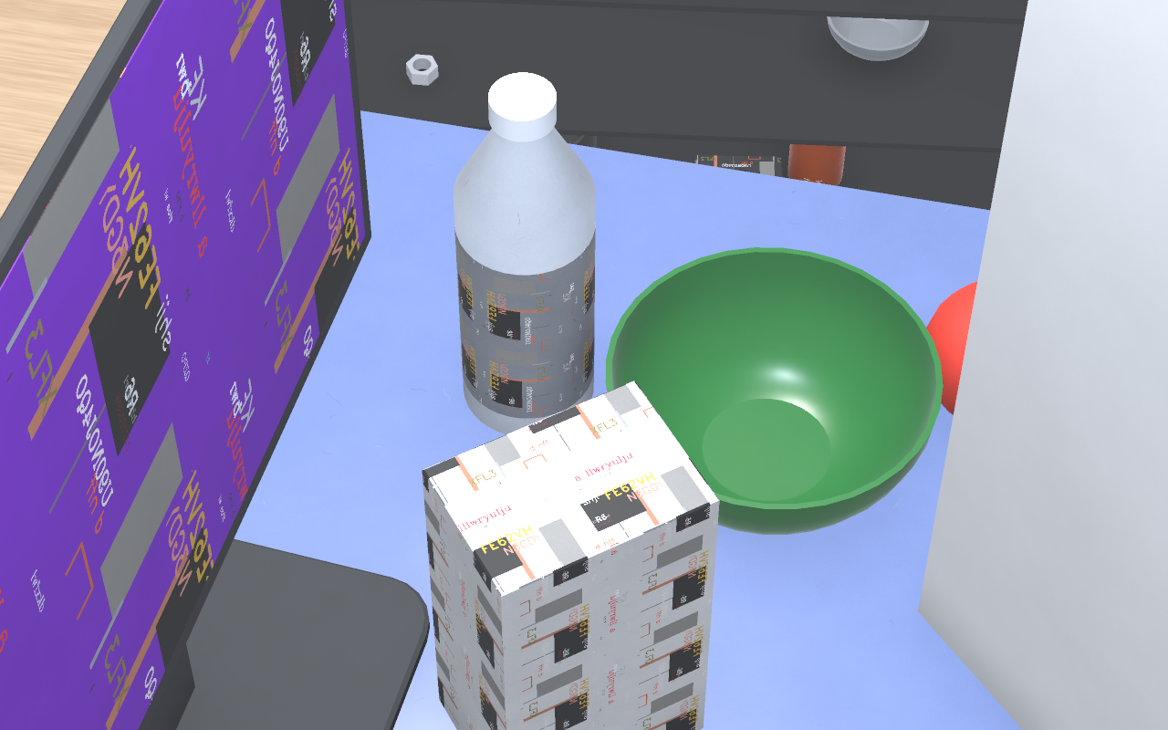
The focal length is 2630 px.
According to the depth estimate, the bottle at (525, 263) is 118.5 centimeters from the camera.
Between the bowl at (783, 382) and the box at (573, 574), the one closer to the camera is the box.
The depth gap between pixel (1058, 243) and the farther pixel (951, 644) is 22.9 centimeters.
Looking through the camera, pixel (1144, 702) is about 107.2 centimeters away.
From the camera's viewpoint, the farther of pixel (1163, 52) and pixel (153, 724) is pixel (153, 724).
